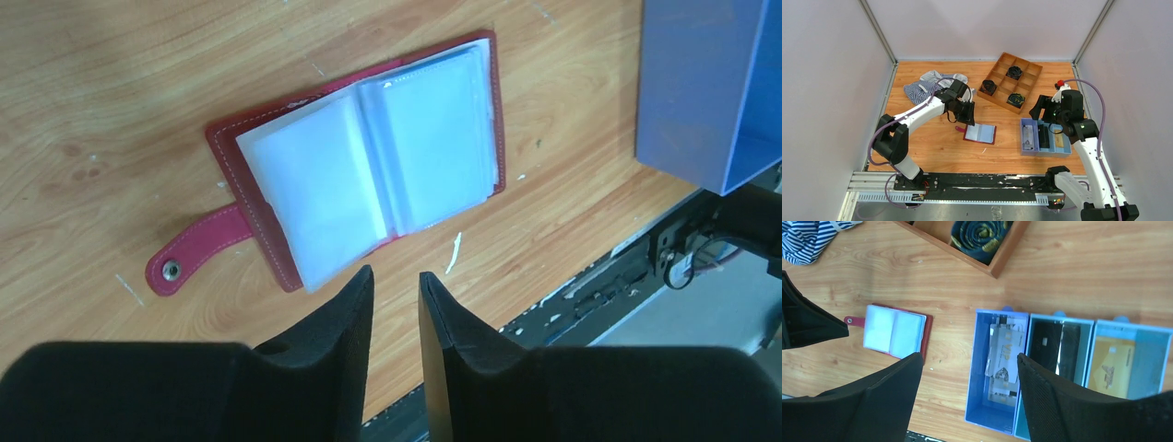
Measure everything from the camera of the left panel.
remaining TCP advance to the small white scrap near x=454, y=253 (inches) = 3.4
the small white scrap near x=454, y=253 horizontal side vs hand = right
